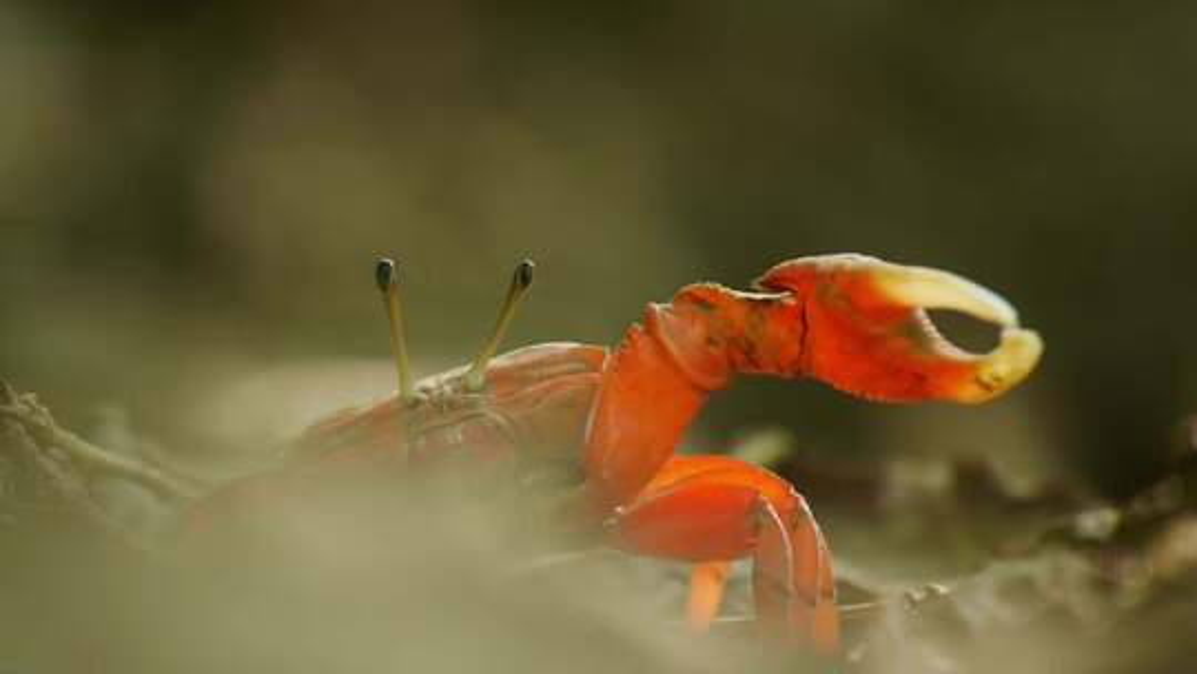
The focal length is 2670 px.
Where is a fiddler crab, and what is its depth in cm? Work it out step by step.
Position in the image: (668, 395)
Endpoints: (189, 515), (1034, 362)
Apparent size = √((1034 - 189)² + (515 - 362)²) = 859 px
Actual size ≈ 5.0 cm
Distance = focal length × actual size / apparent size = 2670 × 5.0 / 859 = 15.5 cm
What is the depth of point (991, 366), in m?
0.144
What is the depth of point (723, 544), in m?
0.159
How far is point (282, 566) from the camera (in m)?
0.086
